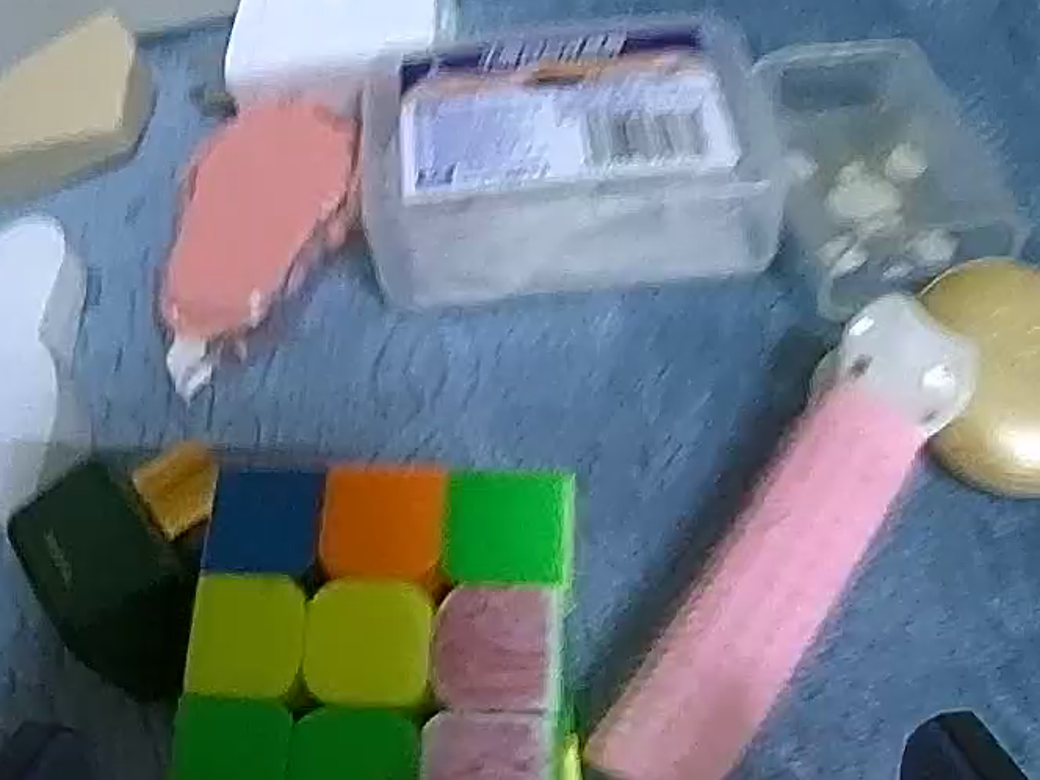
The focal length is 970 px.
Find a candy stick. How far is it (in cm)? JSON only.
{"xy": [777, 545], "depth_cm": 16.0}
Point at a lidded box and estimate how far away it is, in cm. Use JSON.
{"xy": [567, 152], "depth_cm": 18.8}
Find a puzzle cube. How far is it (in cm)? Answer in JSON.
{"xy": [379, 647], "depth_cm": 12.7}
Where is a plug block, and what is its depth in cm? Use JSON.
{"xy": [339, 5], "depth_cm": 22.4}
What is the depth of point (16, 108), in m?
0.23
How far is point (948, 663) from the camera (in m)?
0.17
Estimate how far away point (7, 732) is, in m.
0.18
